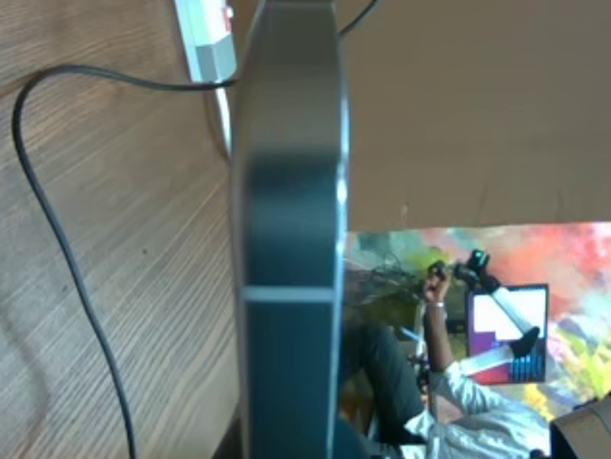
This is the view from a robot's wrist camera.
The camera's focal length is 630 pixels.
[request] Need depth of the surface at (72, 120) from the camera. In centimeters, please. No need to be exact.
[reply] 35
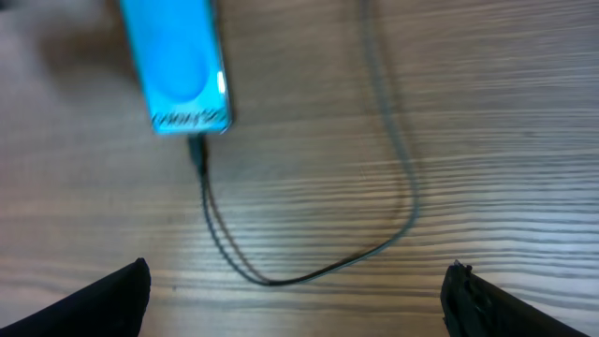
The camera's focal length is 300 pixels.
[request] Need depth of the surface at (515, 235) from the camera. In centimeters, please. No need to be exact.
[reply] 23
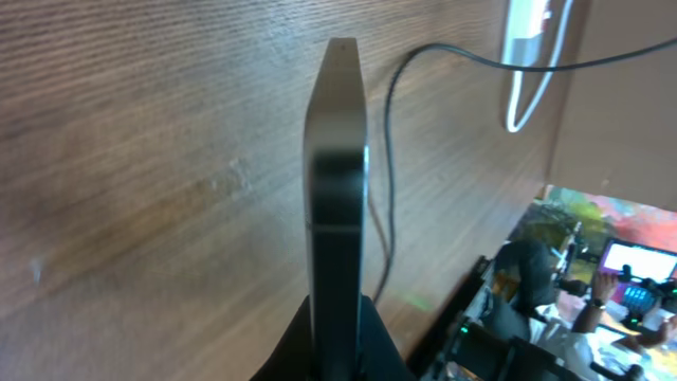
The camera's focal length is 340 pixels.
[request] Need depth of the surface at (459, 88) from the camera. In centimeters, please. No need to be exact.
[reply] 32
